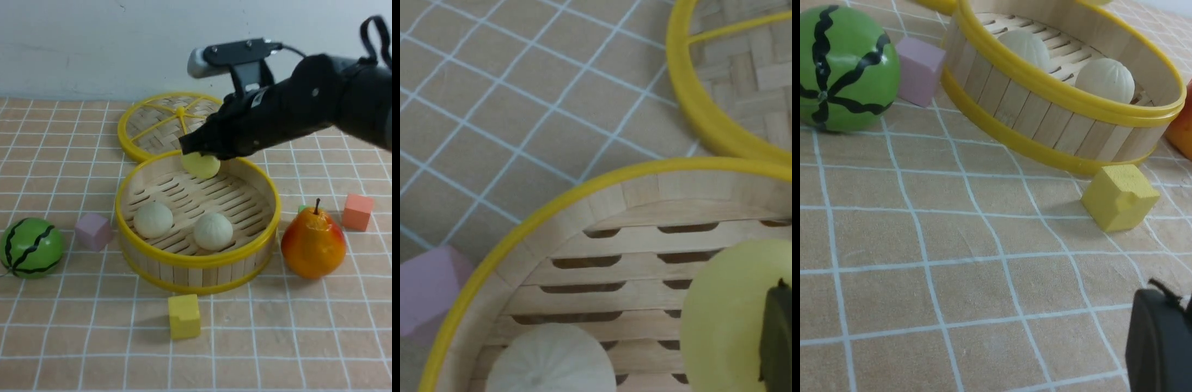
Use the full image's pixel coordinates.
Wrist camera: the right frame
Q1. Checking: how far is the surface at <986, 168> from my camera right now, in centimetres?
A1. 37.6 cm

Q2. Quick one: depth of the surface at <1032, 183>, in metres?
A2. 0.385 m

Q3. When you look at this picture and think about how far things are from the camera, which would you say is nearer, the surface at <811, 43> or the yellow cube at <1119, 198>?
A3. the surface at <811, 43>

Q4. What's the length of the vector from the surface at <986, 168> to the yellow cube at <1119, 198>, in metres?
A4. 0.101 m

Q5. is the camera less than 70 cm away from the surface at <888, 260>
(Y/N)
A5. Y

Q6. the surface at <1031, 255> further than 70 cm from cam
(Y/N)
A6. N

